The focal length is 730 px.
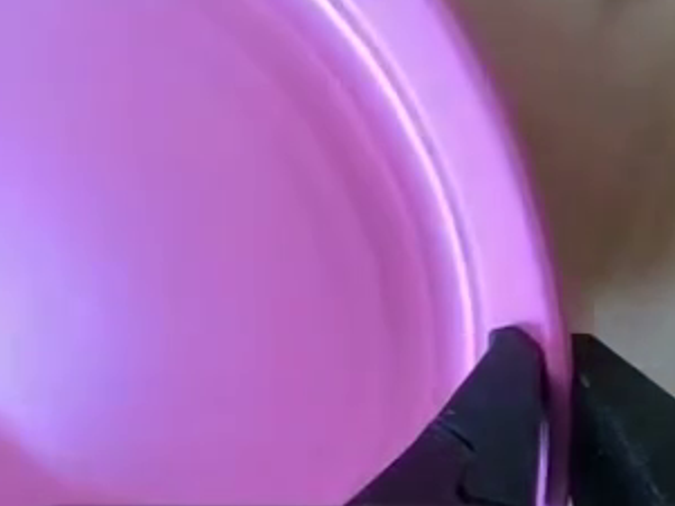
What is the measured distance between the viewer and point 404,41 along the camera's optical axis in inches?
4.18

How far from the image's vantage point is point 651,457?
0.063 meters

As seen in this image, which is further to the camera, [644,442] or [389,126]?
[389,126]

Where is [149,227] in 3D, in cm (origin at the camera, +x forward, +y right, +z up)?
(13.8, -3.2, 0.5)

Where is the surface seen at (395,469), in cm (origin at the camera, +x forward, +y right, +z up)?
(6.7, 0.5, -2.0)

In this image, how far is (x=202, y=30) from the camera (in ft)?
0.400

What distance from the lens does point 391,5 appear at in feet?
0.347

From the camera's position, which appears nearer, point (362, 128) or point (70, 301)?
point (362, 128)

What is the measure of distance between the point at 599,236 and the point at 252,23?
0.215 feet

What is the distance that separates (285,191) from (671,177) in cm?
6.3

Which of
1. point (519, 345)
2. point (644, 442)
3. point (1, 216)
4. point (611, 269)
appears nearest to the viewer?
point (644, 442)

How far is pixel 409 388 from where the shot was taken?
12.6 cm

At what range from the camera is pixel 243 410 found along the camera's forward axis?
142mm

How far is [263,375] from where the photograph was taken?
0.453 feet

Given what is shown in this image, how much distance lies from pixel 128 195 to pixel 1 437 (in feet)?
0.208

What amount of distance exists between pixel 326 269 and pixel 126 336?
1.72 inches

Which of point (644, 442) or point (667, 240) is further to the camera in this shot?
point (667, 240)

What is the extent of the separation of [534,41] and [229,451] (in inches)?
3.72

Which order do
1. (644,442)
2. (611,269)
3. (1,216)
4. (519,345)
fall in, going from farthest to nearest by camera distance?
(1,216), (611,269), (519,345), (644,442)

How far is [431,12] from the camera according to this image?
102 mm

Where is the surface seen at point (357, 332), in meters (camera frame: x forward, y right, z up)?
(0.128, 0.004, -0.014)

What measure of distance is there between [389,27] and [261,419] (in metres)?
0.076

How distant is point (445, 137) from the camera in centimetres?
10.7
